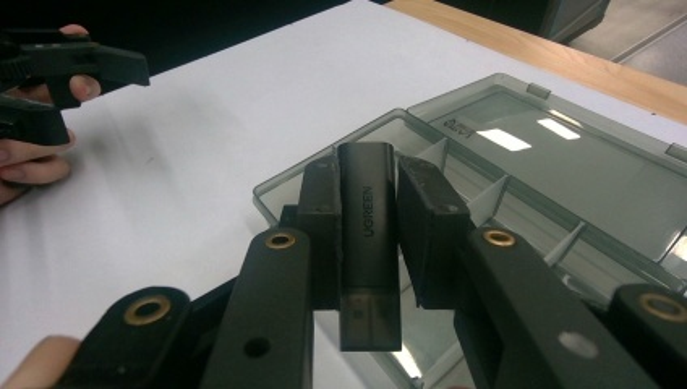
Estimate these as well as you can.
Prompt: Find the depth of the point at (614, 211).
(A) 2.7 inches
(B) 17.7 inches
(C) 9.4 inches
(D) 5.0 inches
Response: C

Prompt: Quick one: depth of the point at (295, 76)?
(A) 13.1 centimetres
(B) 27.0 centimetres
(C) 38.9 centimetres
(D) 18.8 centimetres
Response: C

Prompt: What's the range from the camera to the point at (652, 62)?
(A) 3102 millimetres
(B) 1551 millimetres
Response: B

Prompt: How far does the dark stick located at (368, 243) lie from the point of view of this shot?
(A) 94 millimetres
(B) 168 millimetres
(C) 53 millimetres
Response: A

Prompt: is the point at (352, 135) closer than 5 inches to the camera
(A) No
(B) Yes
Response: A

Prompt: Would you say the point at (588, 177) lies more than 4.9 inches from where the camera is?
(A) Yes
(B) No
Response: A

